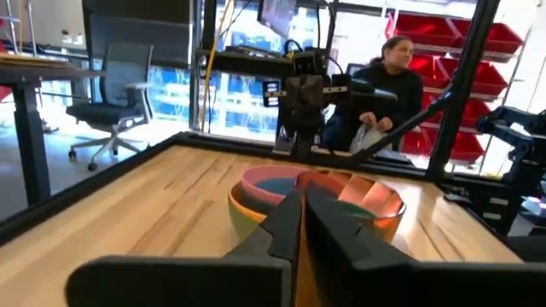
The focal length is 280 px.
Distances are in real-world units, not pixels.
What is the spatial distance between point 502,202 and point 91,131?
3422 millimetres

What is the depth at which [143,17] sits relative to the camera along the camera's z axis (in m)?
2.945

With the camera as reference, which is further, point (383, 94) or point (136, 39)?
point (136, 39)

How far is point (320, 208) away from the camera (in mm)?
86

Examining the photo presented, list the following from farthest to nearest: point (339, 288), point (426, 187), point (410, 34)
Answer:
point (410, 34) > point (426, 187) > point (339, 288)

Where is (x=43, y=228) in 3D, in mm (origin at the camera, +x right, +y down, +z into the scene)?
(-317, 98, 374)

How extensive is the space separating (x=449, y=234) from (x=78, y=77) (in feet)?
5.015

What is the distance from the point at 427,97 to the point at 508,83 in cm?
75.7

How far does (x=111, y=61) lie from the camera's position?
2481mm

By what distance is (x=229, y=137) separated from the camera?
34.74 inches

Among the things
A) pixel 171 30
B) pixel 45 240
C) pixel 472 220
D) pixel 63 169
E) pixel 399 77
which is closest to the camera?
pixel 45 240

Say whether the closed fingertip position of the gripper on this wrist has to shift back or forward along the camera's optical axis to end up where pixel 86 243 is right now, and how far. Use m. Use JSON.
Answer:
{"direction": "forward", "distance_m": 0.246}

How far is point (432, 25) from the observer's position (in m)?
2.499

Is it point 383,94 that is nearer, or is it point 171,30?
point 383,94

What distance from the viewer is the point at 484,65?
260.7 centimetres

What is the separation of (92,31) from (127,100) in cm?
121.3

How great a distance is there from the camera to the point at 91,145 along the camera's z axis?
238.9 cm

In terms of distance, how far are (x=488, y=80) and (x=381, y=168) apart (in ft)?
8.444

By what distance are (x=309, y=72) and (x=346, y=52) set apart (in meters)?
2.626

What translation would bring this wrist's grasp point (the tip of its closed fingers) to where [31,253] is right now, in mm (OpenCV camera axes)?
(-302, 97, 219)

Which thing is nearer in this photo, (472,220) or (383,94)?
(472,220)

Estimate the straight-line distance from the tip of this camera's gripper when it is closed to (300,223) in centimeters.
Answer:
2.7

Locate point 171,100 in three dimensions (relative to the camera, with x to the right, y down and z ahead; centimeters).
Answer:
(-129.4, -69.9, 341.1)

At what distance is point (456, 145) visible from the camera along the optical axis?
2.770m

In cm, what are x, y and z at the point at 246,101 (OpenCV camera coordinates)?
(-35.2, -68.3, 339.9)

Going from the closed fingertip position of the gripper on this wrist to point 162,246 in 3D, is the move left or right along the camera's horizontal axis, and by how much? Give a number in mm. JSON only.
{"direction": "left", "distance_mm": 163}

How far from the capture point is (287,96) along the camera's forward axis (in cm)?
56.9
